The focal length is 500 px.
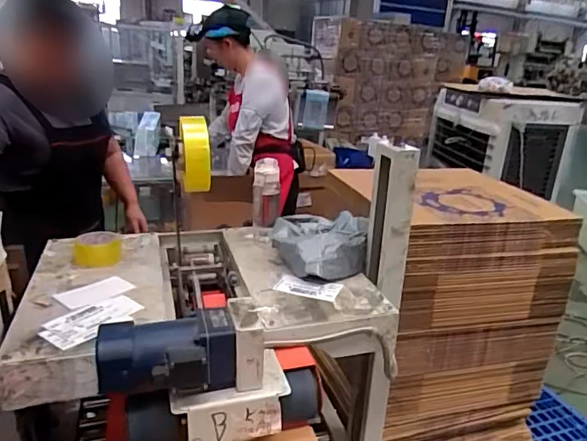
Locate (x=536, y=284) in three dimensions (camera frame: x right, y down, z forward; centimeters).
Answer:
(67.0, 17.6, 133.2)

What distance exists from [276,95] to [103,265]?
3.989 ft

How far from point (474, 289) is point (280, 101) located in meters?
1.162

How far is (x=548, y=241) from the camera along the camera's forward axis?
1.322 m

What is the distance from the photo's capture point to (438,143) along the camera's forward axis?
2.347 m

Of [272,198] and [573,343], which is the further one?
[573,343]

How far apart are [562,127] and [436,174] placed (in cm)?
68.2

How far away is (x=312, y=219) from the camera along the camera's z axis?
1.214 meters

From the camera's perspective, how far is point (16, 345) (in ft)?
2.658

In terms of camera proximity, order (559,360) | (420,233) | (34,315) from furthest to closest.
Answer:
(559,360) > (420,233) > (34,315)

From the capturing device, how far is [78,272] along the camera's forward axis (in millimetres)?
1045

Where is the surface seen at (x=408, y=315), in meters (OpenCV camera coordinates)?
(0.300, 0.247, 1.274)

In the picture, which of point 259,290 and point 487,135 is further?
point 487,135

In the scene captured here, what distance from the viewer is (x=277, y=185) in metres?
1.220

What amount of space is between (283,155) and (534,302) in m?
1.160

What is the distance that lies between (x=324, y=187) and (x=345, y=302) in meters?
1.630

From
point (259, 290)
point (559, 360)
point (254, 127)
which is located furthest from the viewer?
point (559, 360)

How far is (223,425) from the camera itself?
748mm

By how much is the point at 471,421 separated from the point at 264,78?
1.480 metres

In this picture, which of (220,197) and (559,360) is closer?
(220,197)

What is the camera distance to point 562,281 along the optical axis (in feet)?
4.409

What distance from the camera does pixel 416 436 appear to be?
1410mm

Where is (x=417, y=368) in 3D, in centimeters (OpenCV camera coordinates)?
(34.2, 40.6, 134.2)
